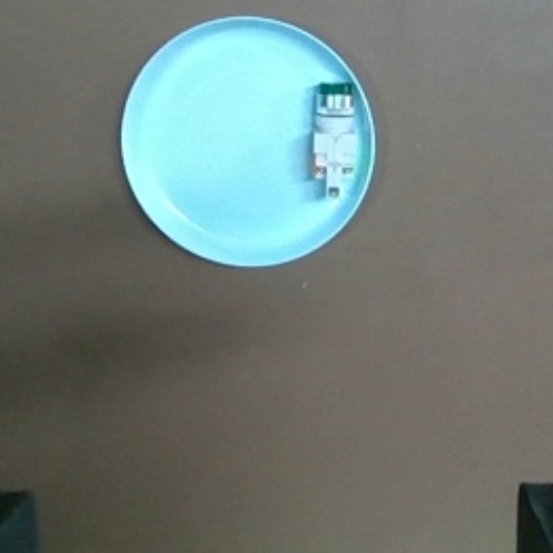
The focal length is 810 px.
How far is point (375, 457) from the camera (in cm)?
67.1
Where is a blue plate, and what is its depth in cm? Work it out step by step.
Position in the image: (216, 118)
Endpoints: (122, 141), (373, 141)
Apparent size = 373 - 122 = 251 px
Real size ≈ 18.4 cm
Distance from the camera = focal length * real size / apparent size = 810 * 18.4 / 251 = 59.4 cm
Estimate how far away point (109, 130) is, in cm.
60.4
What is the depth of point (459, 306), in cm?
63.8
